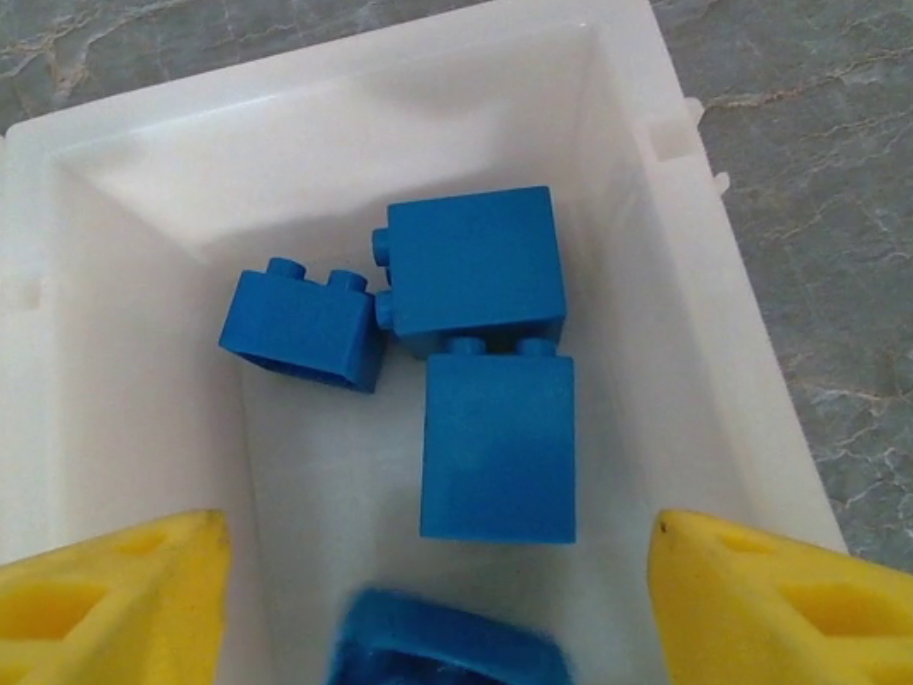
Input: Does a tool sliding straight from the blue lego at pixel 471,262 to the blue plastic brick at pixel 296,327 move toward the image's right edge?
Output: no
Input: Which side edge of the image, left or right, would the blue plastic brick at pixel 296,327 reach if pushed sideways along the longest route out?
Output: right
